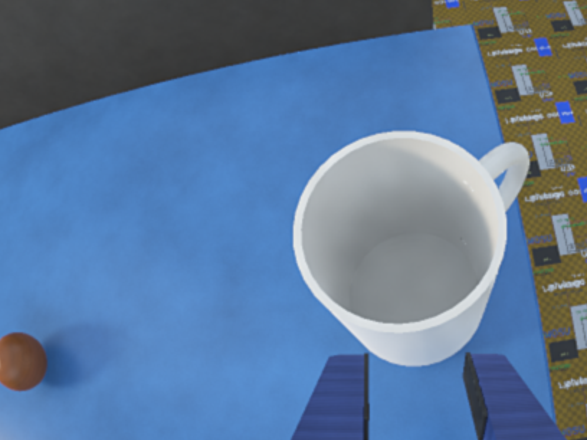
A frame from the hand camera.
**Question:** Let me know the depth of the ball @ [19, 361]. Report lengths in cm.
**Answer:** Estimated at 30.7 cm.

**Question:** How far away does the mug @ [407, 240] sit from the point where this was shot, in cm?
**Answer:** Roughly 30.2 cm.

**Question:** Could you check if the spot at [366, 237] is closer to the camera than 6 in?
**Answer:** no

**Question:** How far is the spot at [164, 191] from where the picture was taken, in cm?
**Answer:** Maybe 36.3 cm.

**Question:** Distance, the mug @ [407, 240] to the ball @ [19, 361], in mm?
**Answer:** Looks like 253 mm.

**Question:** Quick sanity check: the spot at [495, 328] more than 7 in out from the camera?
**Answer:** yes

